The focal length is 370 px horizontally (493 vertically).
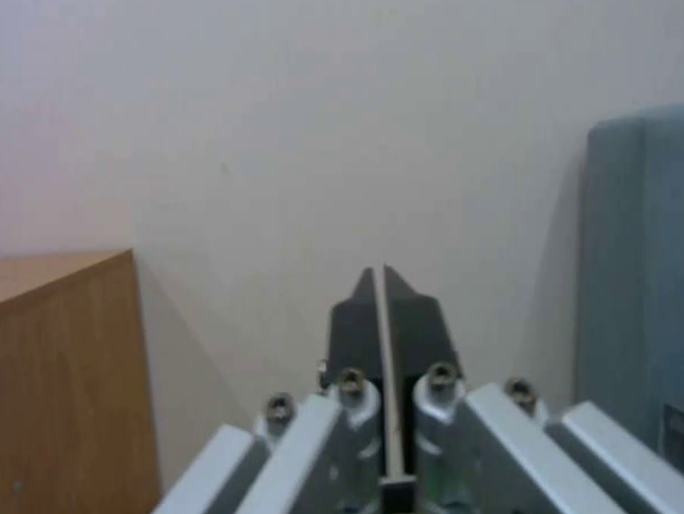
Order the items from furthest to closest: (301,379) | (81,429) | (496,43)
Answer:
1. (301,379)
2. (496,43)
3. (81,429)

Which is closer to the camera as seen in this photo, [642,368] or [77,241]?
[642,368]

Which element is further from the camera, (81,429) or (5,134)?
(5,134)

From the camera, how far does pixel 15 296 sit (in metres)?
0.44

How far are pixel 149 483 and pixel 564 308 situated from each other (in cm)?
83.5

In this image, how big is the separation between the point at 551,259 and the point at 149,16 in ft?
2.59

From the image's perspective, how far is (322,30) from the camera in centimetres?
62.0

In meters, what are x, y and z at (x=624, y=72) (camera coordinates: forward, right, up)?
(0.629, 0.498, 0.244)

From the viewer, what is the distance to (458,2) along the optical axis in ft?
2.00

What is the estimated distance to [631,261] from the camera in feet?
1.74

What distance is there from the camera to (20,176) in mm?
670

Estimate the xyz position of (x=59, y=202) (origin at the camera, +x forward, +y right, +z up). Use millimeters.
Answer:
(678, -512, 74)

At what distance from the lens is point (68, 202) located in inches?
26.69

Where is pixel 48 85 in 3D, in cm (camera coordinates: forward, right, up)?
(64.0, -50.3, 22.0)

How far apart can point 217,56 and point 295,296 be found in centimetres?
34.5

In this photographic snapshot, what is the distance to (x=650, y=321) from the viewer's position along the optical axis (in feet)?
1.72

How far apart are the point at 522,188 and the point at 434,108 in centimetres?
20.1

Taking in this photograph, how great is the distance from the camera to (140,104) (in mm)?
645

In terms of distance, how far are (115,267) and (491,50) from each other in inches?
27.65

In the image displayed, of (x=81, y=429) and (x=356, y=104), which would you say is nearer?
(x=81, y=429)

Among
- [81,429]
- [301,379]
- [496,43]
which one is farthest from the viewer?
[301,379]

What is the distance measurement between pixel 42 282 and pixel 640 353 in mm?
845

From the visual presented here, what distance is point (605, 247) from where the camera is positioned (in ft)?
1.94
